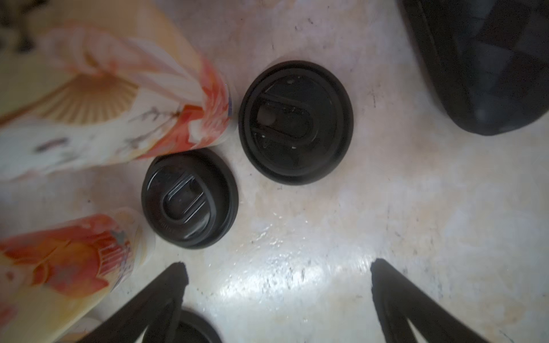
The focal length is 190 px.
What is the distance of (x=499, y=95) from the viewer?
10.7 cm

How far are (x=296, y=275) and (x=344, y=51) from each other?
0.177 meters

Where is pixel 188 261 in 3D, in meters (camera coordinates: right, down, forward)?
(-0.086, 0.085, 0.189)

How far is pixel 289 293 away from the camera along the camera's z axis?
0.174m

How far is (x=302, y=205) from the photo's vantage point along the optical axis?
16.4 centimetres

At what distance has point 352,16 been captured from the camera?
143mm

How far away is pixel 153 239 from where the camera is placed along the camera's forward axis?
19.0 cm

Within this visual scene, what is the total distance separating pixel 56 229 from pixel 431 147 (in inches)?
10.89

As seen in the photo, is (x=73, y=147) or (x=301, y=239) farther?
(x=301, y=239)

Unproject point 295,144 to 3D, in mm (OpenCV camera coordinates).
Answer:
(14, -16, 140)

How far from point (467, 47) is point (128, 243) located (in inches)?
10.59

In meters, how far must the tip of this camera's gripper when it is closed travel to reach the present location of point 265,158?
0.077

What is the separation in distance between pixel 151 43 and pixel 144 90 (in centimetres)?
1.5

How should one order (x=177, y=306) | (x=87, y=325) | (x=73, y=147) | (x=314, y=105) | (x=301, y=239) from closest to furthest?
(x=73, y=147), (x=177, y=306), (x=314, y=105), (x=301, y=239), (x=87, y=325)

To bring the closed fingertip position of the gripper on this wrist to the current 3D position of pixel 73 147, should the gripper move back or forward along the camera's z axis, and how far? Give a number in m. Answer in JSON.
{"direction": "back", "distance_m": 0.041}

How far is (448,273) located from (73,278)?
0.267 metres

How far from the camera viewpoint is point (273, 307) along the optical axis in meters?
0.178

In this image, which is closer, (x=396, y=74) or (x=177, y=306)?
(x=177, y=306)

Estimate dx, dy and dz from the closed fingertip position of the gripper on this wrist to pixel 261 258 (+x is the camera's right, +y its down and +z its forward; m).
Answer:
(-0.014, 0.026, 0.080)

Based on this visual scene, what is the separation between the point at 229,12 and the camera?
157mm

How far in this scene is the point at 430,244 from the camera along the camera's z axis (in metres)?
0.151

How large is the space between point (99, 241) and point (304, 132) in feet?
0.567

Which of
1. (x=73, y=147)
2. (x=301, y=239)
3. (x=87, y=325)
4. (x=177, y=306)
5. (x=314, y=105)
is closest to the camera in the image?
(x=73, y=147)

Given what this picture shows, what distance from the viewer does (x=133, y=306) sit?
0.065m

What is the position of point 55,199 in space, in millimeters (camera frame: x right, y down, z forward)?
(-240, 32, 208)

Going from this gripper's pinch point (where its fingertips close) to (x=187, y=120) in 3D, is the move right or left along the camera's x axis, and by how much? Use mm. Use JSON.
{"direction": "left", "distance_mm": 44}

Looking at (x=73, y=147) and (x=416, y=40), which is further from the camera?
(x=416, y=40)
